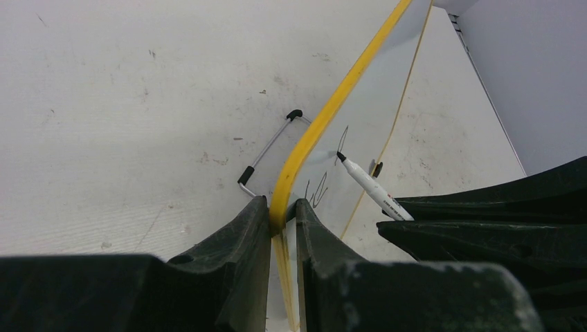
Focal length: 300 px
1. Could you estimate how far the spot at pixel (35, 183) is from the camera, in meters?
0.288
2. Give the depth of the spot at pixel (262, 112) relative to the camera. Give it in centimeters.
43.7
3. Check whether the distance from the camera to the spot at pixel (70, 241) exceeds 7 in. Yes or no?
yes
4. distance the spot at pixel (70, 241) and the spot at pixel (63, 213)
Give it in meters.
0.029
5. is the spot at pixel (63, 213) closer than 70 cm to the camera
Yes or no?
yes
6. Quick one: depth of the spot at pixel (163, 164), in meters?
0.349
